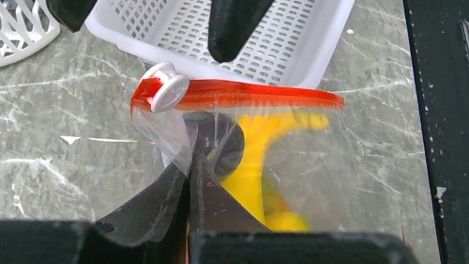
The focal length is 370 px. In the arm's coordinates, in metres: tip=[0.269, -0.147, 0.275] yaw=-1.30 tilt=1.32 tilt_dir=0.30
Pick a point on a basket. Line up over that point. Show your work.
Basket: at (149, 11)
Where the gripper would land: (231, 241)
Gap right in the picture: about -0.103 m
Gap up in the picture: about 0.288 m
Picture right, in the arm's axes = (cos(yaw), sin(yaw)) = (cos(-1.30), sin(-1.30)) = (0.267, -0.964)
Picture up, in the arm's axes = (-sin(yaw), cos(yaw)) = (0.964, 0.267)
Move = gap right * picture right + gap up * picture up = -0.103 * (0.267, -0.964) + 0.288 * (0.964, 0.267) = (0.250, 0.176) m
Target = tip + move = (0.269, -0.147) + (0.250, 0.176) = (0.519, 0.029) m
Distance to move = sqrt(0.250^2 + 0.176^2) = 0.306 m
Lined up before moving (within 0.02 m)? 0.306 >= 0.02, so no
